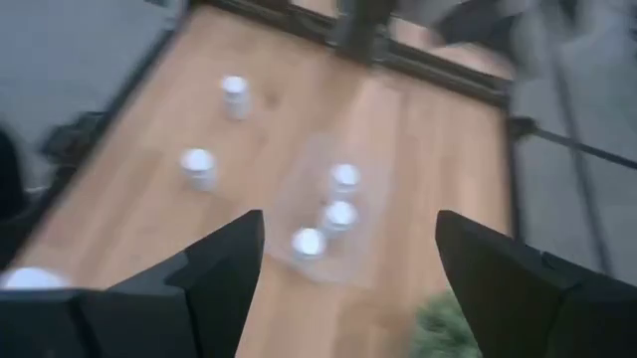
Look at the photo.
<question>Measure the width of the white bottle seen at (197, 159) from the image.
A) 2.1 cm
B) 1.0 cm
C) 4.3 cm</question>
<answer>C) 4.3 cm</answer>
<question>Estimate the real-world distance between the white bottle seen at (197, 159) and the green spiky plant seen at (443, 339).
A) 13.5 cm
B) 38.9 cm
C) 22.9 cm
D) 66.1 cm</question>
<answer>B) 38.9 cm</answer>
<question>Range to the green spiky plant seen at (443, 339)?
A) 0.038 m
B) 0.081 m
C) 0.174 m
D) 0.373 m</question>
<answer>D) 0.373 m</answer>
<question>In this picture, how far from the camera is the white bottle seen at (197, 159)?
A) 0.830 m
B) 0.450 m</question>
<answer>B) 0.450 m</answer>
